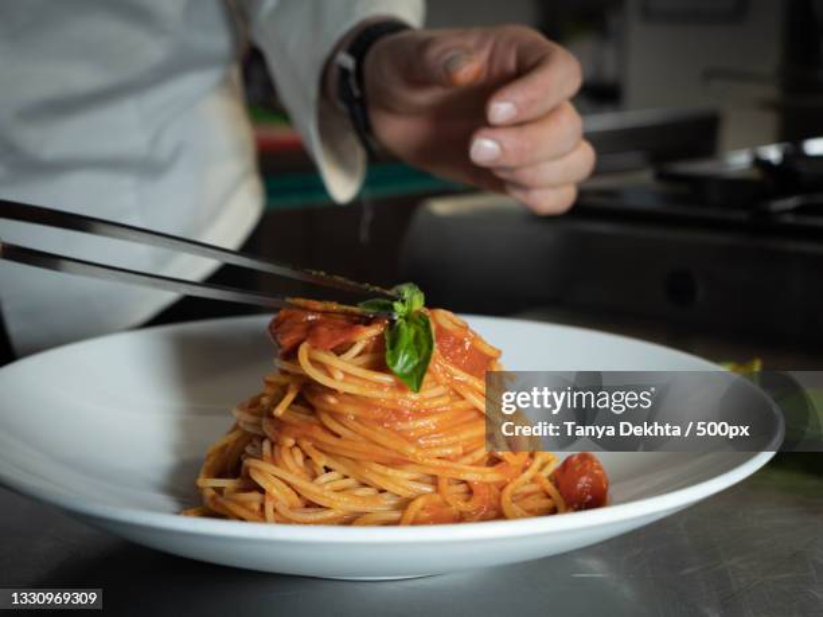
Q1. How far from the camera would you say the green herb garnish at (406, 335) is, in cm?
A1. roughly 55.0 cm

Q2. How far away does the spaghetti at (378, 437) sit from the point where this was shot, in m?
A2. roughly 0.562 m

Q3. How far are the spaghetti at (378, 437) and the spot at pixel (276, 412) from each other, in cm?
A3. roughly 3.9 cm

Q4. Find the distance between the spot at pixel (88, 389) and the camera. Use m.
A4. roughly 0.630 m

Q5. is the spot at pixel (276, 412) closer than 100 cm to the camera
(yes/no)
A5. yes

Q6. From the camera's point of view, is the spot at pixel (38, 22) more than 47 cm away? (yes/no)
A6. yes

